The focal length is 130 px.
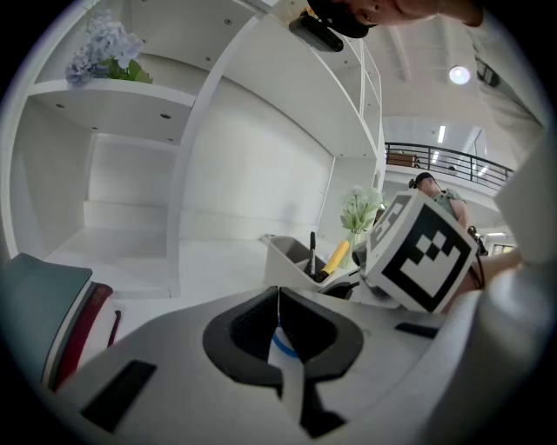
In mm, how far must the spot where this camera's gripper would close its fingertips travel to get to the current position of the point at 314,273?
155

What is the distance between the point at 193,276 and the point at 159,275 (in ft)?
0.279

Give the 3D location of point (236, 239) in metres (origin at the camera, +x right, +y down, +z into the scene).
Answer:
(-0.144, 0.058, 0.440)

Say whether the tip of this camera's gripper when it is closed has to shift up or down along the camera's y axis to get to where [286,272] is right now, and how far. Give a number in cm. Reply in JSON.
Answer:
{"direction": "down", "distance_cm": 2.9}

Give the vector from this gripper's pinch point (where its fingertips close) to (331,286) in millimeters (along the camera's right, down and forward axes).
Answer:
(63, 32, 50)

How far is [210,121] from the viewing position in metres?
0.295

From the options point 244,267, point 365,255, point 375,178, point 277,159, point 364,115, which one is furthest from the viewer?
point 375,178

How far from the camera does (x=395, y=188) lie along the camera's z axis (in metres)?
3.238

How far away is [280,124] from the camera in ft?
1.432

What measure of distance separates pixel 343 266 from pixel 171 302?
46.5 cm

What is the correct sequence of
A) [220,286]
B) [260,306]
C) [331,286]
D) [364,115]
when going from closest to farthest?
[260,306], [331,286], [220,286], [364,115]

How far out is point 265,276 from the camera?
0.804ft

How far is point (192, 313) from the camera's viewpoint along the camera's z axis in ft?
0.195

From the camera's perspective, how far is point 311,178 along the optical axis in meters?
0.627

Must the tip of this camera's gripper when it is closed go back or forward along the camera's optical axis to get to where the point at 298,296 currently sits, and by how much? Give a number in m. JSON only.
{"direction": "back", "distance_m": 0.023}

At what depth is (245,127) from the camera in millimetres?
364

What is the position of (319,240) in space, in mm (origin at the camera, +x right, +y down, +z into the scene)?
(229, 96, 699)

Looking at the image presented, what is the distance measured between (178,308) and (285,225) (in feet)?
1.590

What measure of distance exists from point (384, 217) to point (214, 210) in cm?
41.1

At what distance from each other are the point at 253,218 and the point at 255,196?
3.12 inches

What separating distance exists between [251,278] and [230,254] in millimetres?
108

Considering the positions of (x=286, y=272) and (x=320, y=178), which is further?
(x=320, y=178)

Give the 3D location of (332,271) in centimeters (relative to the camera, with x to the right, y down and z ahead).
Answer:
(10.1, 9.2, 22.8)

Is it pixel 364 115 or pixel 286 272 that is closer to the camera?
pixel 286 272

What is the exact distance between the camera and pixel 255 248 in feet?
1.362

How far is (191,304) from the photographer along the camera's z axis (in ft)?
0.485

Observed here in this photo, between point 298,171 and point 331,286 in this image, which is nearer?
point 331,286
